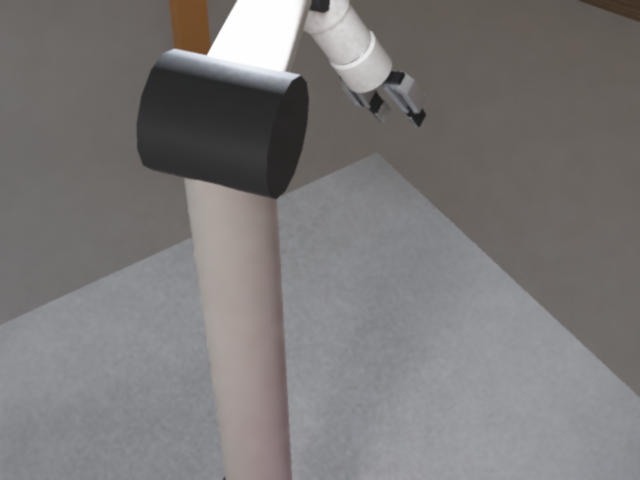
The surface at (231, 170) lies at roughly 0.7 meters from the camera.
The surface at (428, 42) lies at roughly 3.2 meters from the camera.
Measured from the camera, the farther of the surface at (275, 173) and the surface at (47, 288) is the surface at (47, 288).
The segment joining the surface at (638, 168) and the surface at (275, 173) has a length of 2.3 meters.
